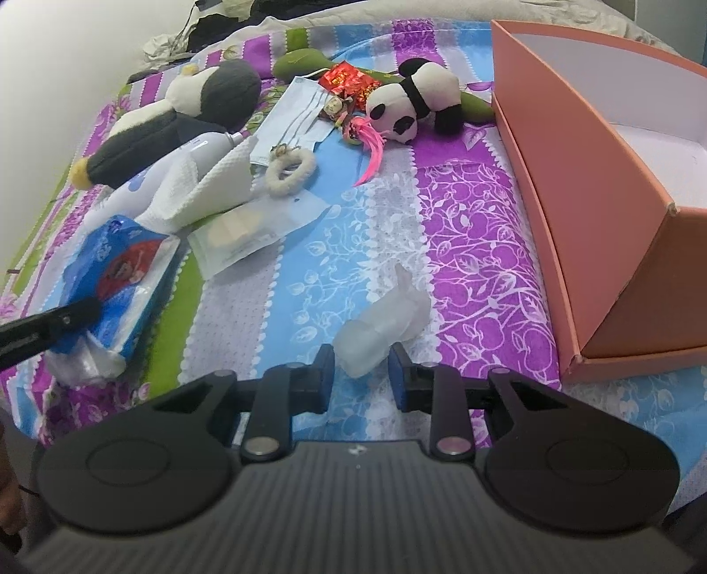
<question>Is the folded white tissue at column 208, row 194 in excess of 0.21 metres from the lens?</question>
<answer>Yes</answer>
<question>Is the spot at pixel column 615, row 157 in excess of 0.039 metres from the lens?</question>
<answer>Yes</answer>
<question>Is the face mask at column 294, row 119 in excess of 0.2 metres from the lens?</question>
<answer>Yes</answer>
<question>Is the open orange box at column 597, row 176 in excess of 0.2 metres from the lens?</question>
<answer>No</answer>
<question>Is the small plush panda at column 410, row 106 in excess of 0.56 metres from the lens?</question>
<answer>No</answer>
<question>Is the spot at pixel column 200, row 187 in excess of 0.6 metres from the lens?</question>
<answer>No</answer>
